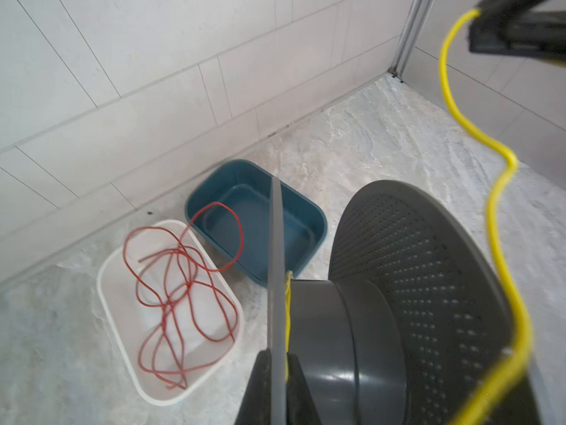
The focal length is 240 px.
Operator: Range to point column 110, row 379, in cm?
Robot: 34.5 centimeters
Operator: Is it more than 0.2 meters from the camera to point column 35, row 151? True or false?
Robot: true
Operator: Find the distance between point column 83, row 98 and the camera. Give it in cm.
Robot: 34.5 centimeters
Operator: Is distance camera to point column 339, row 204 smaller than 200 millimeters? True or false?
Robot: false
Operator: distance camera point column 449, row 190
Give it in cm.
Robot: 50.8 centimeters
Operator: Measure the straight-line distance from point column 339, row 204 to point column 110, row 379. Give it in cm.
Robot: 48.7 centimeters
